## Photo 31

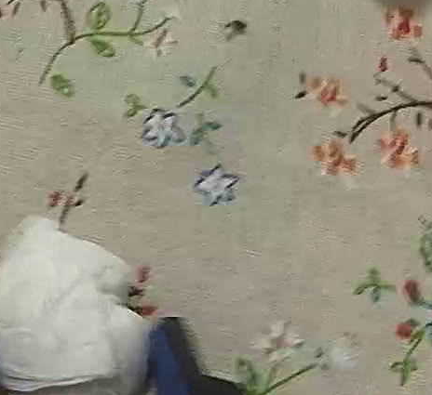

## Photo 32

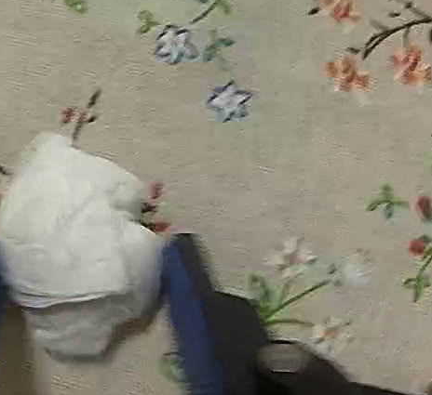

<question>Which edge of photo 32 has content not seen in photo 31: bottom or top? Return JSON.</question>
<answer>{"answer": "bottom"}</answer>
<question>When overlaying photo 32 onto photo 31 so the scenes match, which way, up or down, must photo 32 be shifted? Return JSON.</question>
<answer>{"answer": "down"}</answer>
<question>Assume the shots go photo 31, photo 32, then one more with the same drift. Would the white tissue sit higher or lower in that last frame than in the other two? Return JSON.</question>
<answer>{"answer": "higher"}</answer>
